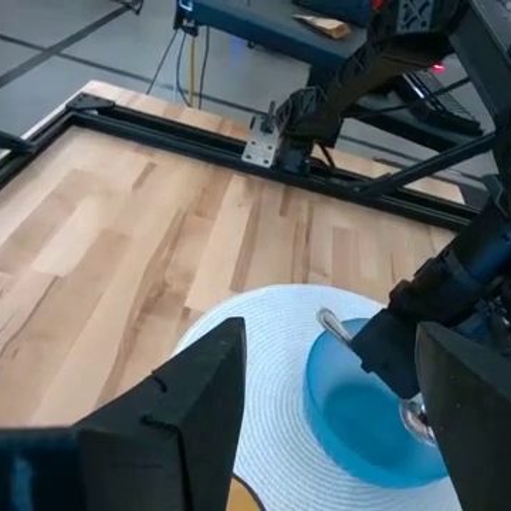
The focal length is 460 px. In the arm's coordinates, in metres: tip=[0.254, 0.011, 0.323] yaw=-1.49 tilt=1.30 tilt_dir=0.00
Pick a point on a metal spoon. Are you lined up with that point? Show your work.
Metal spoon: at (324, 317)
Going straight down, the gripper lands: below the picture
Gap right in the picture ~ 0.082 m
Gap up in the picture ~ 0.275 m
Picture right, in the arm's axes = (cos(yaw), sin(yaw)) = (cos(-1.49), sin(-1.49)) = (0.081, -0.997)
Picture up, in the arm's axes = (-sin(yaw), cos(yaw)) = (0.997, 0.081)
Move = gap right * picture right + gap up * picture up = 0.082 * (0.081, -0.997) + 0.275 * (0.997, 0.081) = (0.281, -0.059) m
Goal = tip + move = (0.254, 0.011) + (0.281, -0.059) = (0.535, -0.048) m
Length of the move = sqrt(0.281**2 + (-0.059)**2) = 0.287 m
Lined up (within 0.02 m)? 0.287 >= 0.02, so no
